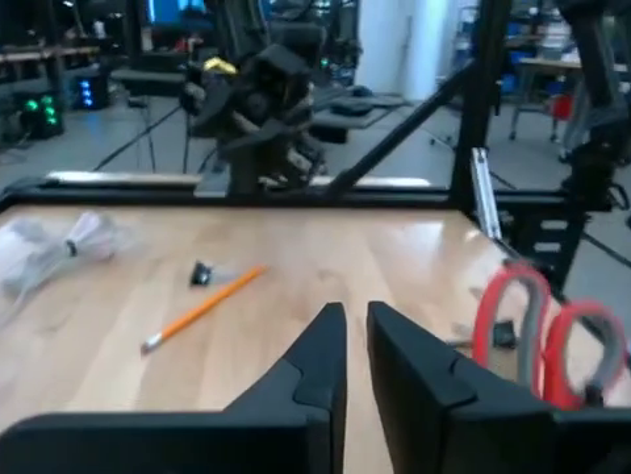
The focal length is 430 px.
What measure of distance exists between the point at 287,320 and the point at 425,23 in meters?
5.74

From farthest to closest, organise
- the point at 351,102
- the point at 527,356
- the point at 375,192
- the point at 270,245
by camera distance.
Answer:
the point at 351,102 > the point at 375,192 > the point at 270,245 > the point at 527,356

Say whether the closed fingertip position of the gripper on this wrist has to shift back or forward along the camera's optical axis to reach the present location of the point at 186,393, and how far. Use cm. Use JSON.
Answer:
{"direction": "forward", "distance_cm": 21.8}

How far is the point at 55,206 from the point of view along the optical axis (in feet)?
2.15

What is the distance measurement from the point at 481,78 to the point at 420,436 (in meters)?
0.67

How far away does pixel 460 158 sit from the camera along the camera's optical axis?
27.32 inches

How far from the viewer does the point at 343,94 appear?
4.477 feet

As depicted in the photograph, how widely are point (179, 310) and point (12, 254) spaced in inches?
9.97

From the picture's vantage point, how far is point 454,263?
54.6 cm

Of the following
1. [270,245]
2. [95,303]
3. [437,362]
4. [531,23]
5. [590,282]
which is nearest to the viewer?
[437,362]

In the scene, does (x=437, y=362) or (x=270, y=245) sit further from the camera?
(x=270, y=245)

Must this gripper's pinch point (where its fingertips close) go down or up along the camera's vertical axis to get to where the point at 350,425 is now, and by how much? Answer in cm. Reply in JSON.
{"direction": "down", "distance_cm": 11.6}

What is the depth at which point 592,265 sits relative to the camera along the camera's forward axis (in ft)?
8.09

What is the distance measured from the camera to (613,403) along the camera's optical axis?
336 mm

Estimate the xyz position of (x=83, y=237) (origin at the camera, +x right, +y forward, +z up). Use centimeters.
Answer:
(-27.1, 49.3, -0.1)

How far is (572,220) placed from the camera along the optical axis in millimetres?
740

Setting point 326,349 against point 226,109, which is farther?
point 226,109

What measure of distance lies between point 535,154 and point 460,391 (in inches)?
205.22

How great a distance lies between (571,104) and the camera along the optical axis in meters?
4.62

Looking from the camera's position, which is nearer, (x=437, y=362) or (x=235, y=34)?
(x=437, y=362)

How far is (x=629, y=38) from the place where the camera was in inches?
25.63

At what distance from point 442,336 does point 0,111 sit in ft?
16.44

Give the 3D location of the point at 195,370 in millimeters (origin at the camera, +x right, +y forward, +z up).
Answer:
(-100, 350, -111)

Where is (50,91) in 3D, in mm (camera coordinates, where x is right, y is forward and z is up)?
(-2900, 4607, 1588)

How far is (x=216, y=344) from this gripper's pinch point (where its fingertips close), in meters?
0.30

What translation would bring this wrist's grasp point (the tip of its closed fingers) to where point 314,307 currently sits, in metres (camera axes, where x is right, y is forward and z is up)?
(-0.010, 0.332, -0.053)

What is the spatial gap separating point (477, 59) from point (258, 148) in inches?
15.06
